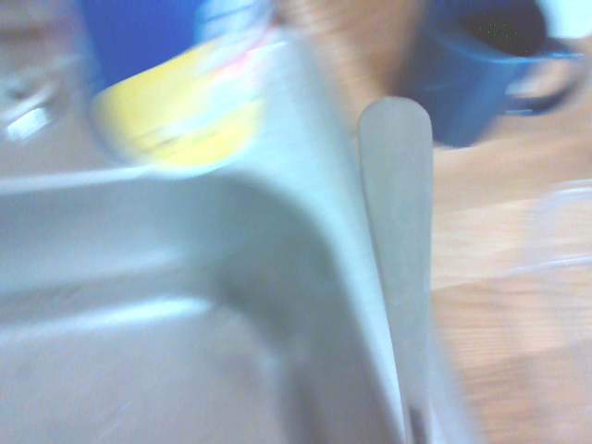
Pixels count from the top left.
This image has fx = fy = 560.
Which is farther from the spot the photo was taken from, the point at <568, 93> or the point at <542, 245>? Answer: The point at <568, 93>, by depth.
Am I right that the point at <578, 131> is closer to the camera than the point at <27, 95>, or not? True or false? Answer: False.
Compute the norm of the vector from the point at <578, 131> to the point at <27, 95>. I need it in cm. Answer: Straight line: 37.2 cm.
